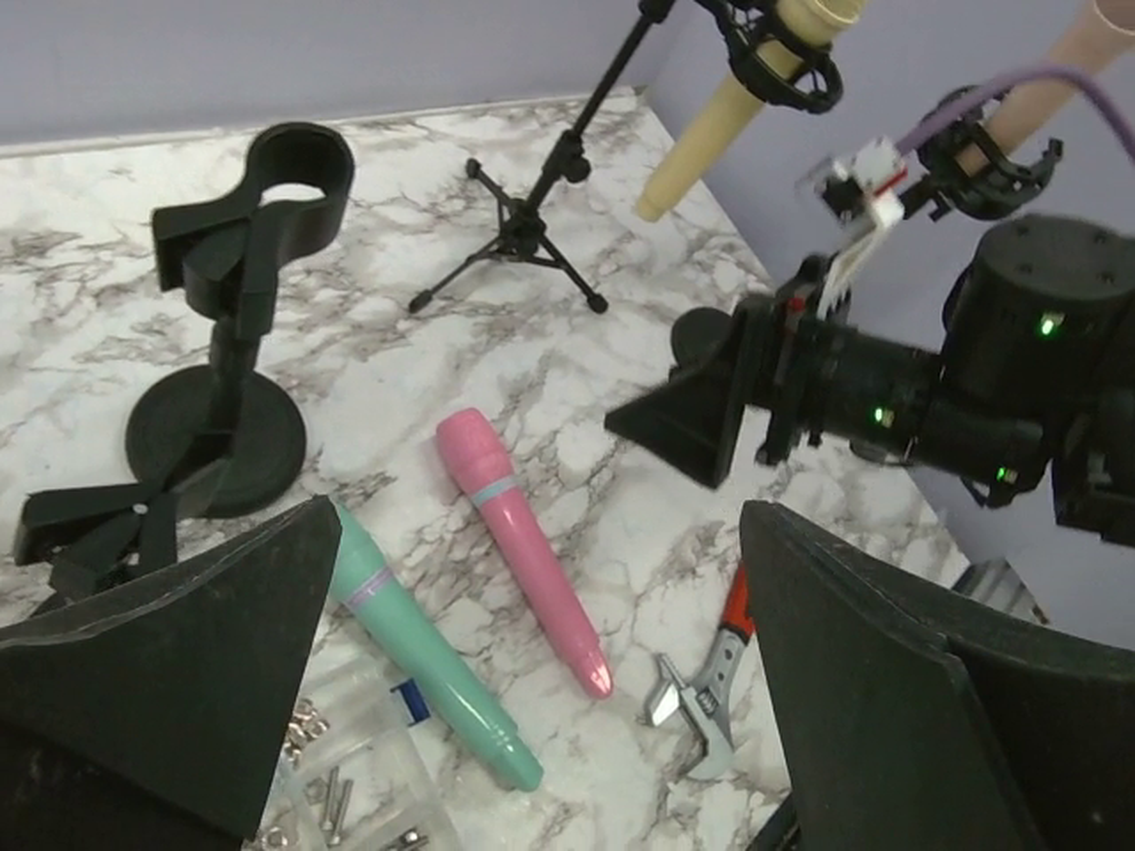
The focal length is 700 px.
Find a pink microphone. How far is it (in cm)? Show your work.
Pixel: (474, 456)
Edges: (452, 417), (613, 689)
Size in the image = √((613 - 452)² + (689 - 417)²) = 316 px
Physical size ≈ 23.2 cm
Distance from the camera = focal length · physical size / size in the image = 700 · 23.2 / 316 = 51.4 cm
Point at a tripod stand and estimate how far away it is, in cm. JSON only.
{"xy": [522, 231], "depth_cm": 60.1}
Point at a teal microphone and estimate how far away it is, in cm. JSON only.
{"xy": [364, 584], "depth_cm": 43.8}
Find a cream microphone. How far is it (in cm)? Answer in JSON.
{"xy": [1102, 34], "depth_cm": 40.7}
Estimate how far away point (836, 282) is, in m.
0.33
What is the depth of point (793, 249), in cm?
86.9
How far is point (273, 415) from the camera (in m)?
0.48
